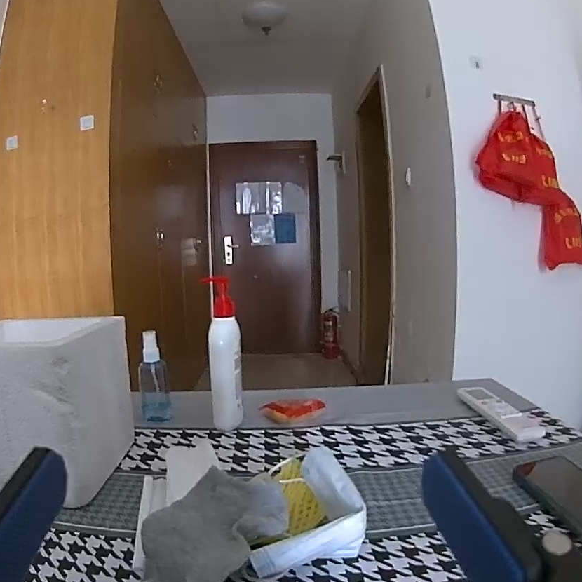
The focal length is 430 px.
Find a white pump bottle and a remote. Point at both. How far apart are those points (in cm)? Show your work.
White pump bottle: at (226, 370), depth ~ 54.5 cm
Remote: at (503, 412), depth ~ 49.4 cm
Offset in the image plane ~ 37.5 cm
Depth offset = 54.5 - 49.4 = 5.1 cm
Total distance = sqrt(offset in the image plane**2 + depth offset**2) = sqrt(37.5**2 + 5.1**2) = 37.8 cm
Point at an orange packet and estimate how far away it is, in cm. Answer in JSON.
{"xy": [292, 409], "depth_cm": 56.9}
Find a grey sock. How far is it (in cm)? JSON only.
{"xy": [205, 542], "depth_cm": 26.3}
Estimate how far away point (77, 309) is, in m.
1.62
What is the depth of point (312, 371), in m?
3.50
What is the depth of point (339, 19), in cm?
230.2
